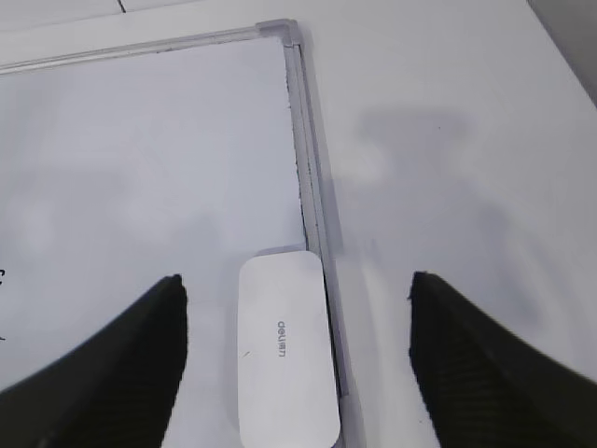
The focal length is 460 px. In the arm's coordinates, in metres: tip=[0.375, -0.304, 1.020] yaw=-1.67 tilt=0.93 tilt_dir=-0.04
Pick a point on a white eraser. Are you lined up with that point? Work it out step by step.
White eraser: at (284, 349)
Where the gripper would land, going straight down: (314, 390)
Error right in the picture ≈ -0.018 m
Error up in the picture ≈ 0.024 m
Picture right, in the arm's axes = (cos(yaw), sin(yaw)) = (cos(-1.67), sin(-1.67)) = (-0.099, -0.995)
Picture up, in the arm's axes = (-sin(yaw), cos(yaw)) = (0.995, -0.099)
Move = error right × picture right + error up × picture up = -0.018 × (-0.099, -0.995) + 0.024 × (0.995, -0.099) = (0.026, 0.016) m
Target = tip + move = (0.375, -0.304) + (0.026, 0.016) = (0.401, -0.288) m
Length of the move = √(0.026² + 0.016²) = 0.031 m
Lined up (within 0.02 m)? 0.031 ≥ 0.02, so no
